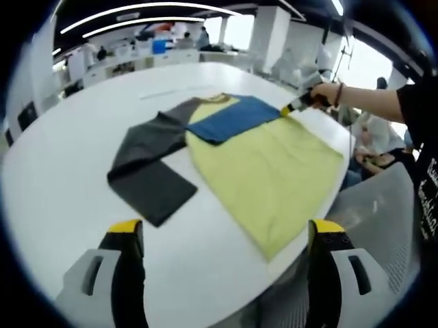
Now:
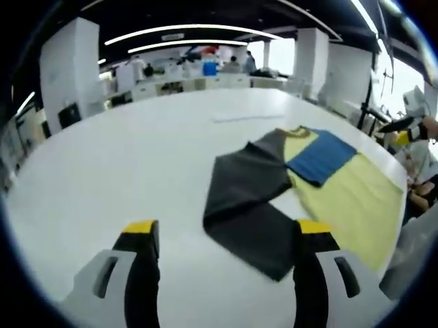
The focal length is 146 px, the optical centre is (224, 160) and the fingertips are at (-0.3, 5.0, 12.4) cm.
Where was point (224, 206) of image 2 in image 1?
[121, 163]
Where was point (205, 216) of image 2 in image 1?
[108, 173]
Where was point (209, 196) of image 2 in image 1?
[116, 157]
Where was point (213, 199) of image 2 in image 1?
[117, 159]
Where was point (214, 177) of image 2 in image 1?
[123, 142]
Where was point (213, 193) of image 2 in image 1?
[119, 154]
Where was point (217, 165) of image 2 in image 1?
[128, 133]
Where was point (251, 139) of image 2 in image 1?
[163, 108]
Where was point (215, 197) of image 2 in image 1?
[119, 158]
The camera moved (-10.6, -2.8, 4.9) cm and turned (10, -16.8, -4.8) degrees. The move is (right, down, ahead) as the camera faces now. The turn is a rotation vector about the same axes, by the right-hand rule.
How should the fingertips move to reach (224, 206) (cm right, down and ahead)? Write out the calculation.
In image 1: (121, 163)
Lens distortion: too large to triangulate
Depth ≈ 19.0 cm
Right of the camera ≈ 0.1 cm
Down from the camera ≈ 6.1 cm
Offset = (right, down, depth) - fingertips = (0.1, 6.1, 19.0) - (-0.3, 5.0, 12.4) = (0.4, 1.1, 6.6) cm
Would the fingertips close on that exact spot? no
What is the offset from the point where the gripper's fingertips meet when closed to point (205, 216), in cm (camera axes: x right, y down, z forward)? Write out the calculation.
In image 1: (108, 173)
Lens distortion: too large to triangulate
Depth ≈ 17.4 cm
Right of the camera ≈ -2.4 cm
Down from the camera ≈ 7.1 cm
Offset = (right, down, depth) - fingertips = (-2.4, 7.1, 17.4) - (-0.3, 5.0, 12.4) = (-2.1, 2.1, 5.0) cm
Would the fingertips close on that exact spot? no
